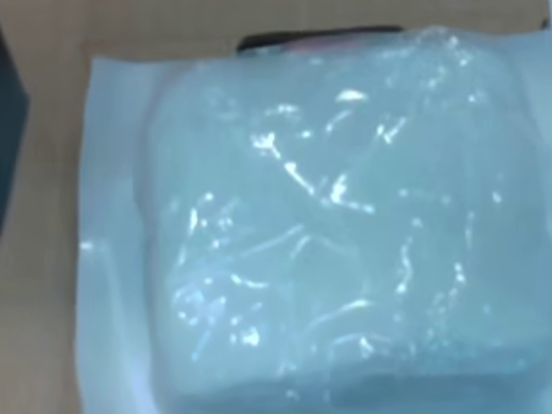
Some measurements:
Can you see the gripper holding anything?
No, no gripper can be clearly seen holding anything in this view.
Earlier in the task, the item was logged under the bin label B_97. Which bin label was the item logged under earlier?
The item was logged under bin label B_97.
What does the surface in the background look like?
It is a plain brown or tan surface that looks like cardboard.
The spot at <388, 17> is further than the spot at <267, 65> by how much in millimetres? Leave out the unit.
36
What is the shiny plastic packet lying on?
A brown surface
